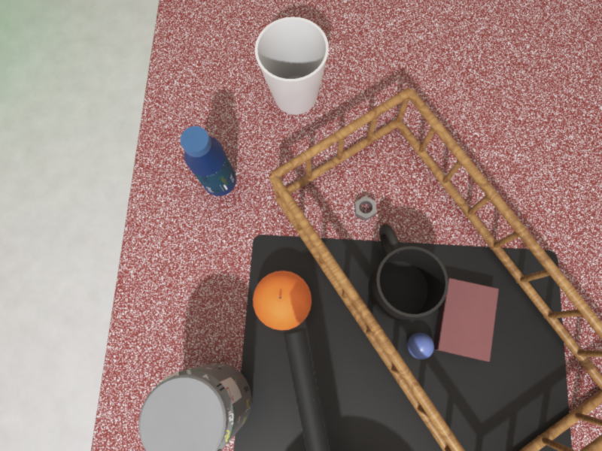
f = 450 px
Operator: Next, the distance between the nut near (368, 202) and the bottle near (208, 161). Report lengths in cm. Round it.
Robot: About 21 cm.
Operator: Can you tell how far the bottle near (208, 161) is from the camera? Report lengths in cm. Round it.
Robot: About 49 cm.
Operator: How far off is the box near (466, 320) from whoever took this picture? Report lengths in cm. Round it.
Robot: About 52 cm.
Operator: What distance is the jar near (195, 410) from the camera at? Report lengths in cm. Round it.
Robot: About 39 cm.
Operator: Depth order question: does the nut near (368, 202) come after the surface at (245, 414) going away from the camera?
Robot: Yes.
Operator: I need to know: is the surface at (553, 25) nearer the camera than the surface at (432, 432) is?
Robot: No.
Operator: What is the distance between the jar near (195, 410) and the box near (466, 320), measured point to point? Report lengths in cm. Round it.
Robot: About 31 cm.
